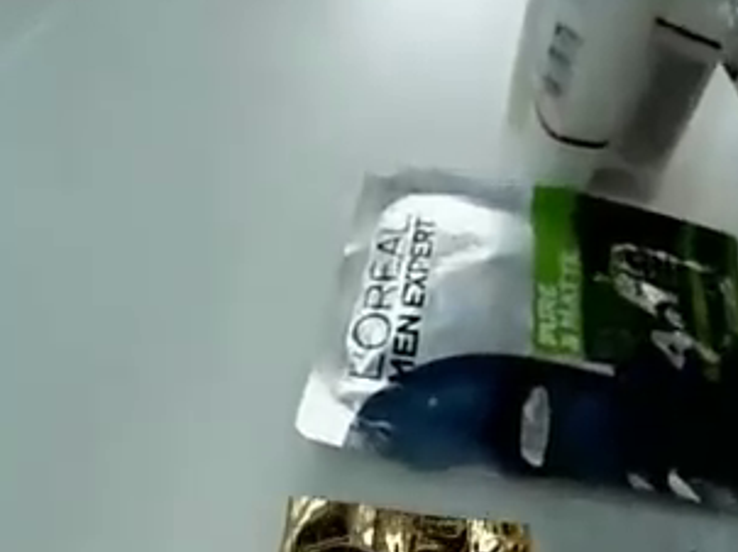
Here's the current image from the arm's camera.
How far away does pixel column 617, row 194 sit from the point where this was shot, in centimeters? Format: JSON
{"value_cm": 19.4}
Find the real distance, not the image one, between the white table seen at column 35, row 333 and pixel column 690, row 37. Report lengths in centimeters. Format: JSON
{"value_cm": 25.2}
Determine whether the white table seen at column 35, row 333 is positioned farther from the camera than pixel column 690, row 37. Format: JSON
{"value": true}
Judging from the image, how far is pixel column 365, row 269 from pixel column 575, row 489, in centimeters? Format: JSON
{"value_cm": 9.6}
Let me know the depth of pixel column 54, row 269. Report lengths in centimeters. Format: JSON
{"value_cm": 18.2}
